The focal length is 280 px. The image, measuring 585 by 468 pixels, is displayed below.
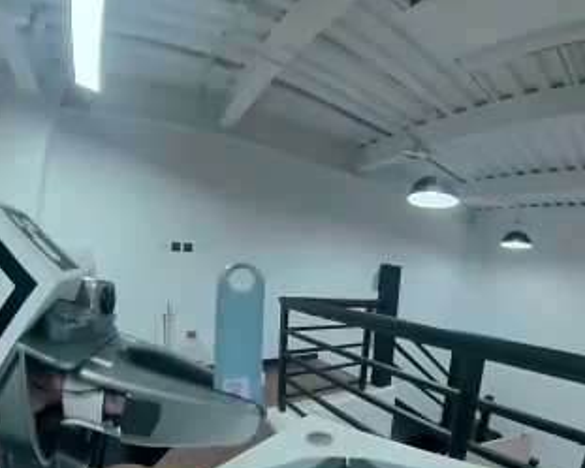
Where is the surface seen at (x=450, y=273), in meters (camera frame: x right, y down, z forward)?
(3.065, 0.658, 4.991)

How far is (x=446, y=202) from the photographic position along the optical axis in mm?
2635

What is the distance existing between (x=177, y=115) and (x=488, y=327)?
20.183 feet

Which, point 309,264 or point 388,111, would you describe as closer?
point 388,111

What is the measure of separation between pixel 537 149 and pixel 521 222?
248.8 centimetres

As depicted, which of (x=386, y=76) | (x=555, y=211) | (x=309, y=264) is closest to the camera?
(x=386, y=76)

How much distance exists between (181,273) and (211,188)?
3.005 feet

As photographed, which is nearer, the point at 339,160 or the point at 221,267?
the point at 221,267

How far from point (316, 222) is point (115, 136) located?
7.760 ft

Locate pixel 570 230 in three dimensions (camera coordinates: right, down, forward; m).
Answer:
(4.922, -0.421, 3.769)

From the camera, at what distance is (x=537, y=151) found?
287.9 centimetres

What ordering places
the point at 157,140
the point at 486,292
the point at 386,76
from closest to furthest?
the point at 386,76 < the point at 157,140 < the point at 486,292

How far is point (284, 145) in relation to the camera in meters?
3.476

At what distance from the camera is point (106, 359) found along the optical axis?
137 millimetres

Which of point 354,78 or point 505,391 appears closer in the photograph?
point 354,78

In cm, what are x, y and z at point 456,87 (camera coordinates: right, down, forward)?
(141.7, -144.8, 236.5)

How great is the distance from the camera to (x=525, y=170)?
3.416 meters

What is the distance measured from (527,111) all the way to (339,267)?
9.005ft

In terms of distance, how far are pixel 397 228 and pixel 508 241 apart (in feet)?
6.150

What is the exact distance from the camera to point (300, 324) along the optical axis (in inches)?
125.53

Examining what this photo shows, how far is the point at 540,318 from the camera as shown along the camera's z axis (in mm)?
3821

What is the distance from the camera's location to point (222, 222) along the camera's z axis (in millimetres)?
3107

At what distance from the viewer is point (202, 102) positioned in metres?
3.050
